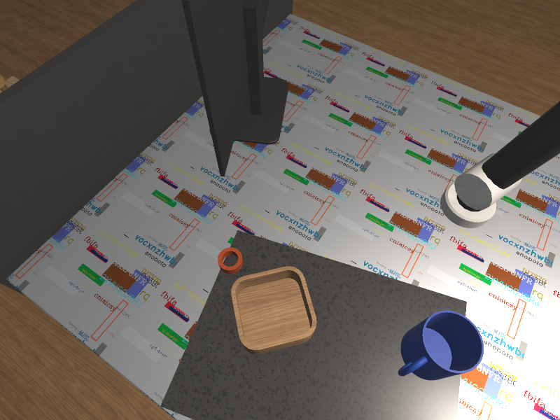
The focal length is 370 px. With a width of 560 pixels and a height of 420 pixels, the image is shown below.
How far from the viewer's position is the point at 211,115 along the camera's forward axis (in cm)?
56.9

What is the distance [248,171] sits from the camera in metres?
0.840

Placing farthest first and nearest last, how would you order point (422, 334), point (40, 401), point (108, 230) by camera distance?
point (40, 401) > point (108, 230) > point (422, 334)

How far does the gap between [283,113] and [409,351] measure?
0.598 metres

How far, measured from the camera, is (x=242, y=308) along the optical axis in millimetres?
684

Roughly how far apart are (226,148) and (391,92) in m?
0.516

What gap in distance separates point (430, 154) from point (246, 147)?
0.432m

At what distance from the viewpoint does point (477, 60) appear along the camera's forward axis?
2.320m

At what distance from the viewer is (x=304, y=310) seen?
26.91 inches

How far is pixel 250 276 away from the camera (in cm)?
66.9

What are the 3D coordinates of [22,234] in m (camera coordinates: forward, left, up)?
(0.689, 0.479, -0.045)

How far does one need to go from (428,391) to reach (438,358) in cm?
5.9

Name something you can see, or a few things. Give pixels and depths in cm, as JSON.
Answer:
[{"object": "tray", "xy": [273, 310], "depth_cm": 68.3}, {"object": "monitor", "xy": [231, 72], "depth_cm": 66.0}, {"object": "mug", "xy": [444, 345], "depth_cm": 65.5}]

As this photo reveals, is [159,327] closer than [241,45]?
Yes

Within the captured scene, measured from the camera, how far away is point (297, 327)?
2.191ft

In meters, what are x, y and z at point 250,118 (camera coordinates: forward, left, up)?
(0.906, 0.073, 0.223)

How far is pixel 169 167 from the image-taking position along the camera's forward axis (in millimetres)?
842

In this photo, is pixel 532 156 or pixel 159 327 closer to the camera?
pixel 532 156
